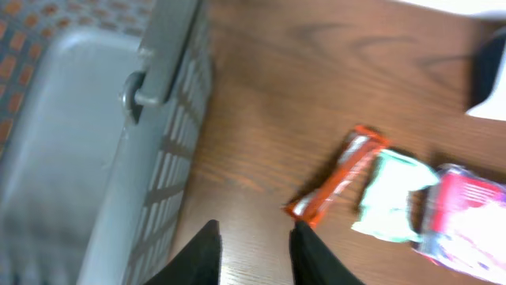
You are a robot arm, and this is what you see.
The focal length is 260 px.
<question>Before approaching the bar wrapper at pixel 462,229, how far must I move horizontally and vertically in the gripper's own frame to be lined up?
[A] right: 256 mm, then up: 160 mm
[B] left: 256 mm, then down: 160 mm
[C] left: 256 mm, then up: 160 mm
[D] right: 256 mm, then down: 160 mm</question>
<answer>D</answer>
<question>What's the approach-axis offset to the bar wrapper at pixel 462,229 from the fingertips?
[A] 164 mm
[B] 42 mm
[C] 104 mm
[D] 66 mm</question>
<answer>A</answer>
